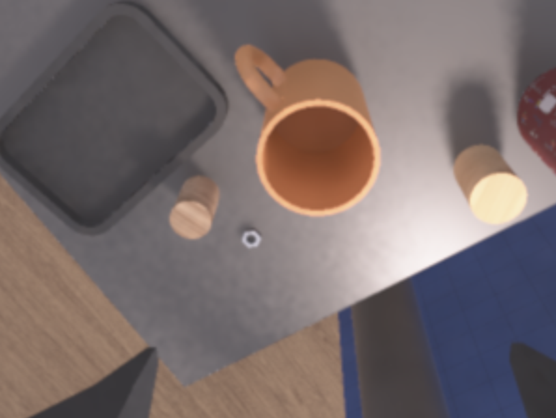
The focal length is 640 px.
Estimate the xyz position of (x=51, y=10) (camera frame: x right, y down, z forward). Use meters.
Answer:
(-0.154, -0.135, 0.437)

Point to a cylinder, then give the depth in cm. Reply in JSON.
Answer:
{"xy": [194, 208], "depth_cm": 44.5}

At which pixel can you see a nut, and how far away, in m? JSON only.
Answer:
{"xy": [250, 232], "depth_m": 0.496}

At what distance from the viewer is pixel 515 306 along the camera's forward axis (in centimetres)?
92.2

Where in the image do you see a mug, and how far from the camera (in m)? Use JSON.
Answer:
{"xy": [312, 139], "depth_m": 0.464}

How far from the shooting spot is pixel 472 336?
0.922 metres

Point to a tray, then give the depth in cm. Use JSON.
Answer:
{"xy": [109, 120], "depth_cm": 46.6}

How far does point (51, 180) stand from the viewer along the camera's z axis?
488mm

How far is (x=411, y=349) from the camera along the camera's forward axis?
0.712 meters

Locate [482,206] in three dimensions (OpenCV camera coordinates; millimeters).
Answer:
(136, -2, 425)

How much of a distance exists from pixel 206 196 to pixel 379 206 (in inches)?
5.23

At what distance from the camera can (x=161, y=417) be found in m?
1.770

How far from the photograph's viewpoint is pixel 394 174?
47.7 centimetres

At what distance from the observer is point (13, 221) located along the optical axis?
152.8 cm

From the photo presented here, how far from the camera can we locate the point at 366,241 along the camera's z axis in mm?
503
